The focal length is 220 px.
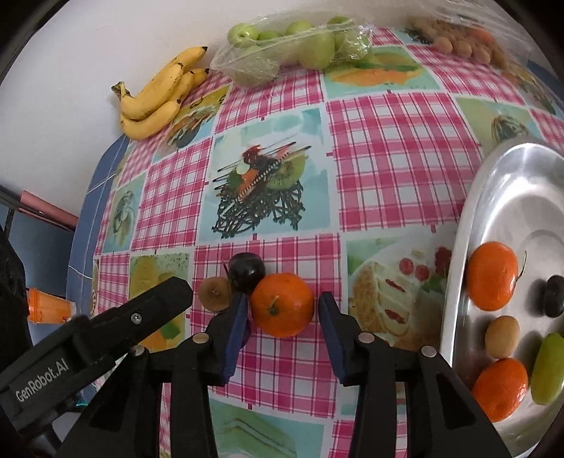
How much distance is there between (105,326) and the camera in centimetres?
6.1

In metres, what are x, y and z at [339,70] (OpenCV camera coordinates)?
(0.063, -0.183, 0.171)

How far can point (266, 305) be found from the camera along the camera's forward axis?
0.116 metres

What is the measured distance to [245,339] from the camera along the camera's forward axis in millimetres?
139

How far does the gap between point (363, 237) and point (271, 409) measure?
0.444 feet

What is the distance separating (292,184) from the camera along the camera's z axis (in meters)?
0.159

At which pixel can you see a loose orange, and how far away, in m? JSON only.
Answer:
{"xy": [282, 304], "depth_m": 0.114}

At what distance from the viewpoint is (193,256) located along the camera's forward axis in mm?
181

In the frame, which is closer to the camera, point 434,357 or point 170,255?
point 434,357

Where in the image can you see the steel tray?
[500,183]

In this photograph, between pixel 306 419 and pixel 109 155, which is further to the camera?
pixel 109 155

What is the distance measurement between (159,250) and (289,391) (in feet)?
0.599

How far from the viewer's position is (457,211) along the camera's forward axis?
0.106m

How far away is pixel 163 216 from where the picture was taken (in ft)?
0.709

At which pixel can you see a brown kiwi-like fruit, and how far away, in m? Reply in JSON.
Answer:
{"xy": [214, 293], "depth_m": 0.135}

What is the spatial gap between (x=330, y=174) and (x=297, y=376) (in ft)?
0.463

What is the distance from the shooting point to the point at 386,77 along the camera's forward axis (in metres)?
0.147

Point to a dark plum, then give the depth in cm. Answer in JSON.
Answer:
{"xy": [246, 270], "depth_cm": 13.2}

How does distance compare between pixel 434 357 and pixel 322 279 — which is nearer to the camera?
pixel 434 357

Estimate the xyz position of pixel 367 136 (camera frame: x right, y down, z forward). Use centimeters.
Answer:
(6.7, -8.1, 14.3)

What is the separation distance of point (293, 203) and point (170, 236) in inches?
5.18
